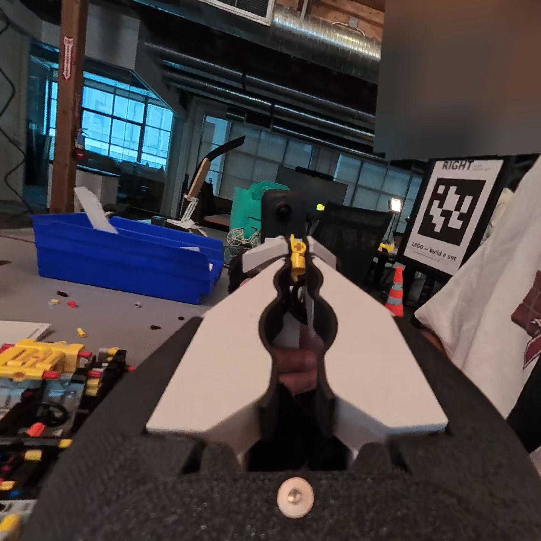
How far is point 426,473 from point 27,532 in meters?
0.07

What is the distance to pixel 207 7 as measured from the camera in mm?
3242

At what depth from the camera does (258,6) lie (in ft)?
10.18

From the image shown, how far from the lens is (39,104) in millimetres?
5268

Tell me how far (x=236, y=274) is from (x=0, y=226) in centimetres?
423.8

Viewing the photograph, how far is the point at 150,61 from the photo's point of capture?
17.903 ft

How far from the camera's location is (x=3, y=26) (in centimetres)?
456.1

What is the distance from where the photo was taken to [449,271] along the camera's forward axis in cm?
67.9

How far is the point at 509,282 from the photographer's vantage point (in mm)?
276

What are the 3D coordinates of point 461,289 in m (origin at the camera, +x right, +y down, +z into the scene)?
(0.245, 0.026, 0.360)

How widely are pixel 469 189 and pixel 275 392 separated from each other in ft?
2.56

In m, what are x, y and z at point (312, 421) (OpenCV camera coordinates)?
(0.039, 0.136, 0.261)

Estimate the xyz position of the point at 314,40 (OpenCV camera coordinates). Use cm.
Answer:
(49.1, -235.0, 325.1)

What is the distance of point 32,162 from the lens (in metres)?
5.12

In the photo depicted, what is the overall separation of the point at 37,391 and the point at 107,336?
0.18 meters

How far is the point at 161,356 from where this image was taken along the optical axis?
0.273 ft
